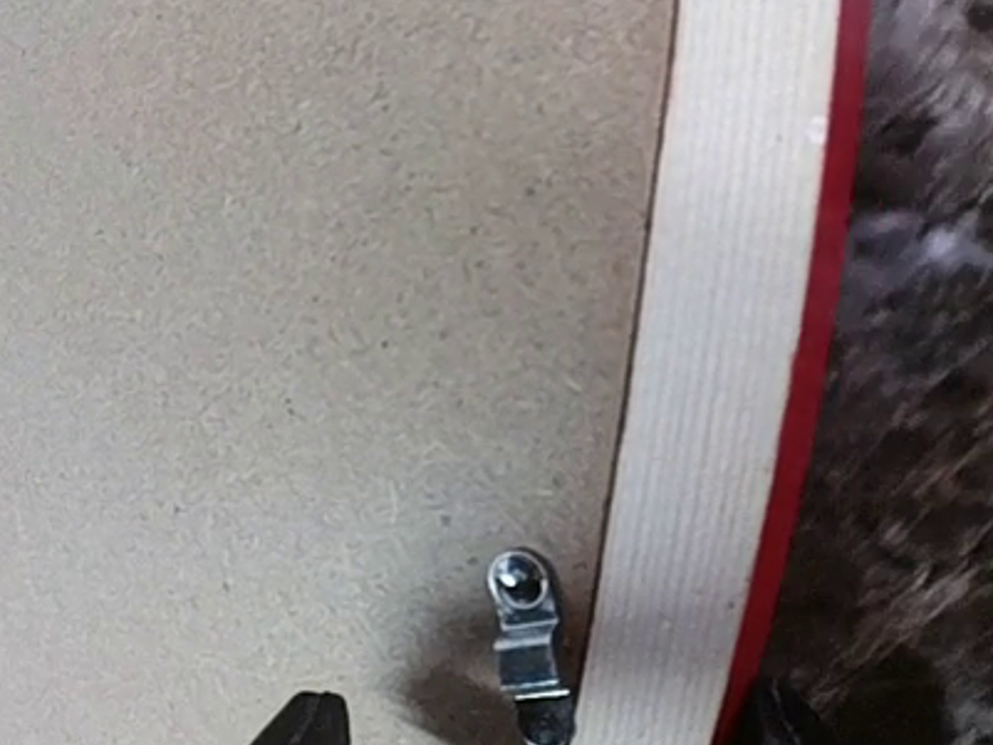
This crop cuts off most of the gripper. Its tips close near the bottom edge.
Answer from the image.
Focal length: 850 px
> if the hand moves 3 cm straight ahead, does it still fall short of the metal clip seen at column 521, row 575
no
